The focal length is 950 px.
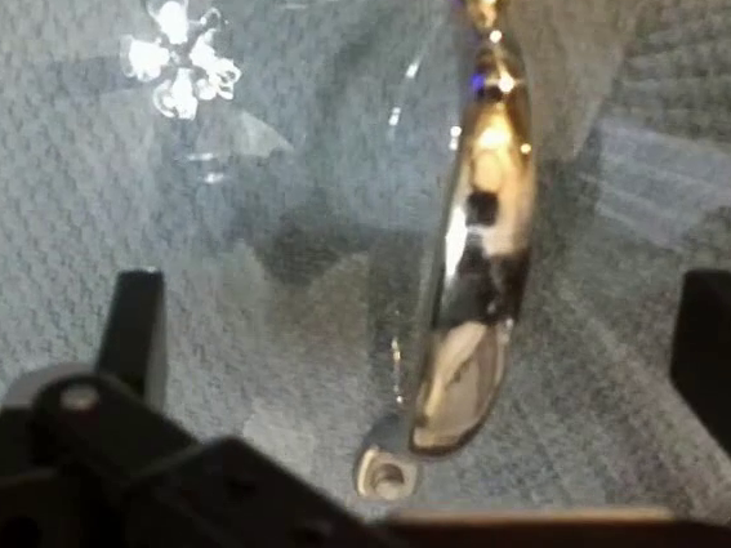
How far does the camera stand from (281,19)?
8.14 inches

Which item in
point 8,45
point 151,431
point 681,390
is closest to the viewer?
point 151,431

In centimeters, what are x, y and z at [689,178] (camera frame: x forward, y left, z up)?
(23.0, -7.4, 2.3)

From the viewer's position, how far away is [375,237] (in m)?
0.225

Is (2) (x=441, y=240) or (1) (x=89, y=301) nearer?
(2) (x=441, y=240)

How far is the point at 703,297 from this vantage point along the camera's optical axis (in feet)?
0.523

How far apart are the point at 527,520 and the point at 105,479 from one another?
0.044m

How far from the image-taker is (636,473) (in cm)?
25.2

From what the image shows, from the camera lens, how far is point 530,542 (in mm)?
97

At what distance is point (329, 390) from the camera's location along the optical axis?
23.5cm

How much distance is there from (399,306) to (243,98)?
6.2 cm

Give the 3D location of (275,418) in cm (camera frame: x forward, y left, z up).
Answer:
(23.6, 2.3, -3.6)

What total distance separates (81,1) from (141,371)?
109 mm

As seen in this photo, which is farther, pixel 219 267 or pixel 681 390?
pixel 219 267

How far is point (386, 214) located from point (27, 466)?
0.128 meters

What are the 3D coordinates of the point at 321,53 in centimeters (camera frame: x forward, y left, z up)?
(21.0, 1.0, 5.0)

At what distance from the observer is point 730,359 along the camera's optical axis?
0.498 ft

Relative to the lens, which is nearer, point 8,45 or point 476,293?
point 476,293

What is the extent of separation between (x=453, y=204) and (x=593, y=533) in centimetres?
8.2

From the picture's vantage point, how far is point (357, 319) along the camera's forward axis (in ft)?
0.755

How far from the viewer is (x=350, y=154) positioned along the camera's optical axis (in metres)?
0.218

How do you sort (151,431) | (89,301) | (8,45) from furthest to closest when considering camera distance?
(89,301) → (8,45) → (151,431)

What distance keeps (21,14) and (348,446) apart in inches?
5.11
